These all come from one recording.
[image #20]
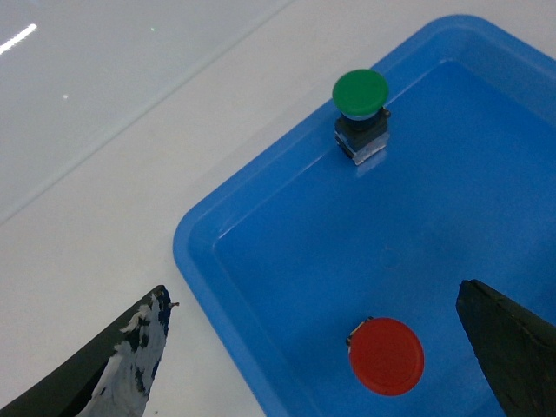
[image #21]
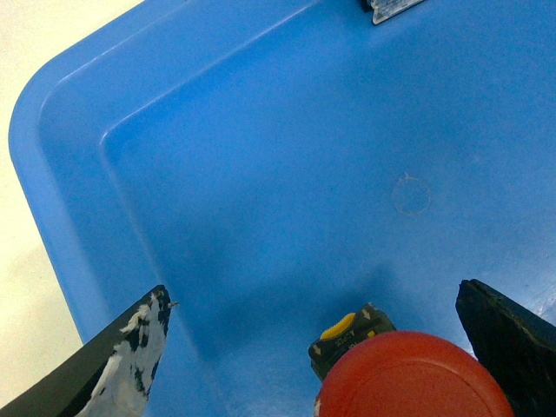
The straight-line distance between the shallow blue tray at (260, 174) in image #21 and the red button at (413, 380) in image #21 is 10.8 cm.
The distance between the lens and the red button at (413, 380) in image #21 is 6.6 cm.
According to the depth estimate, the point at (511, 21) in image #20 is 31.7 cm from the camera.
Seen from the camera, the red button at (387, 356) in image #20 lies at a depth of 18.1 cm.
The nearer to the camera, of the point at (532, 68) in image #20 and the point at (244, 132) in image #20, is the point at (532, 68) in image #20.
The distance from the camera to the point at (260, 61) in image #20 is 36.8 cm.
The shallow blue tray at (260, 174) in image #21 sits 15.4 cm from the camera.
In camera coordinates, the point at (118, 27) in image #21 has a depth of 14.5 cm.
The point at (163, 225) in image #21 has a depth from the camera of 15.5 cm.
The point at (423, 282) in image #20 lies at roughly 25.8 cm from the camera.
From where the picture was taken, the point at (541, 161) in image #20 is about 27.0 cm away.
